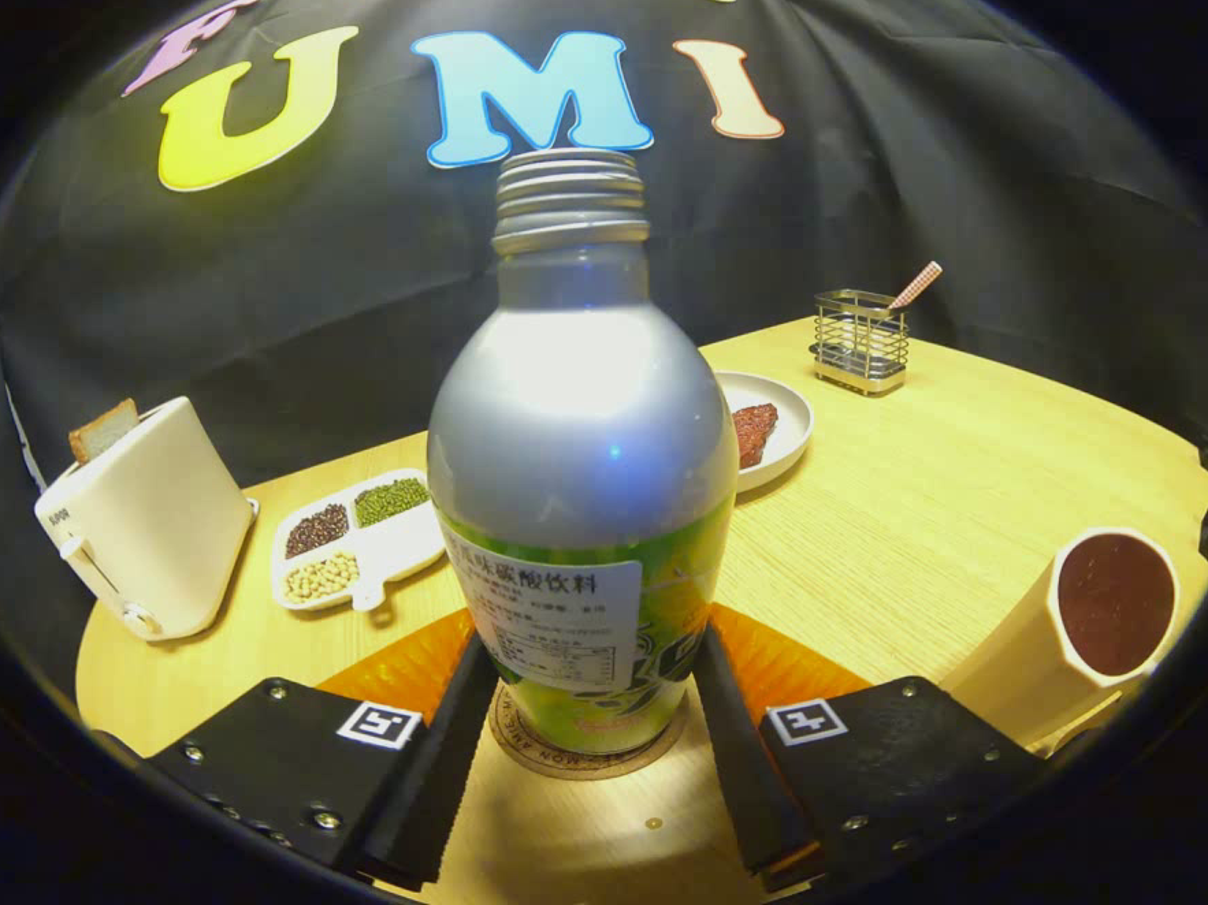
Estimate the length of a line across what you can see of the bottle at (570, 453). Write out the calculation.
Actual span ≈ 5.9 cm
Endpoints: (431, 494), (726, 408)
Apparent span = sqrt((726 - 431)^2 + (494 - 408)^2) = 307 px
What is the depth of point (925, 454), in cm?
28.8
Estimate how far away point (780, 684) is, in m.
0.084
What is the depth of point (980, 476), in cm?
24.7
